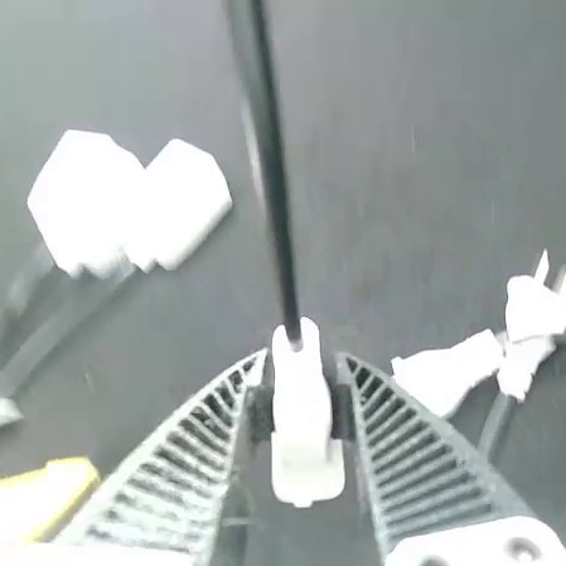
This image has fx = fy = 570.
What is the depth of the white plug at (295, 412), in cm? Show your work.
Real size ≈ 1.2 cm
Edges: (272, 412), (332, 412)
Size in pixels = 332 - 272 = 60 px
Depth = focal length * real size / size in pixels = 570 * 1.2 / 60 = 11.4 cm
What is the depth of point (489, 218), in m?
0.25
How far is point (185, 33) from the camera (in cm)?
37.3
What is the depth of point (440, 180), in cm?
27.0
